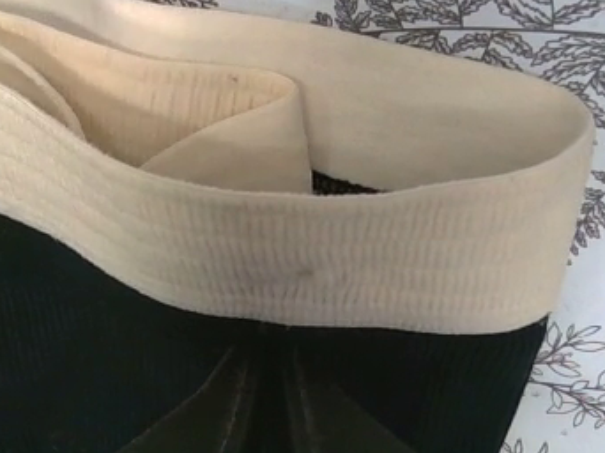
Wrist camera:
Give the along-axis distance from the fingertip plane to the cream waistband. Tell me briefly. About 2.1 centimeters.
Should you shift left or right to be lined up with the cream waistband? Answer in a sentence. For the cream waistband, it's left.
